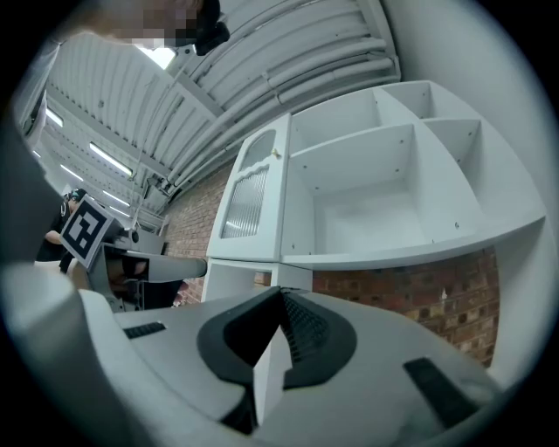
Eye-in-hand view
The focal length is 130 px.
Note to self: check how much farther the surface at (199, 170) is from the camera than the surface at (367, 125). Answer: 119.6 cm
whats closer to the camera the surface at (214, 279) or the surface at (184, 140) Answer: the surface at (214, 279)
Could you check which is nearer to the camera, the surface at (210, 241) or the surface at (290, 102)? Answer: the surface at (210, 241)
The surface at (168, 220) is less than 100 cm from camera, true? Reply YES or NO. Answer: NO
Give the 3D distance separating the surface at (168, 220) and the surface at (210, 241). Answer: 278.6 cm
